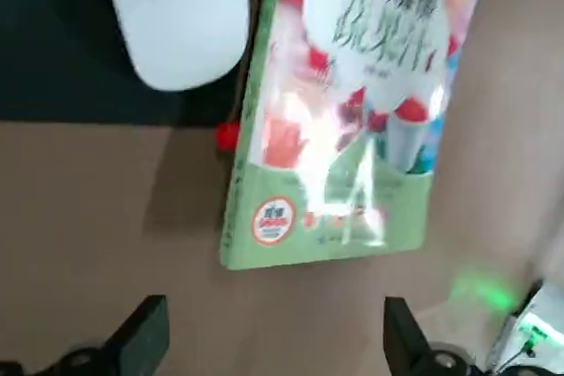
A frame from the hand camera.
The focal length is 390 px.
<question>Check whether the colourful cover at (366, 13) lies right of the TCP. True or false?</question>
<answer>true</answer>
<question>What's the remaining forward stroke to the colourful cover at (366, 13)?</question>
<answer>Along the gripper's pointing direction, the colourful cover at (366, 13) lies ahead of the fingertips by 9.3 cm.</answer>
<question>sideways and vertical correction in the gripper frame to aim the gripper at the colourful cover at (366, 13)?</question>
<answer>The in-plane displacement from the gripper axis to the colourful cover at (366, 13) amounts to 4.6 cm right and 13.6 cm up.</answer>
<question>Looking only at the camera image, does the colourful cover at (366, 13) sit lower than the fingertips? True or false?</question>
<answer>False.</answer>
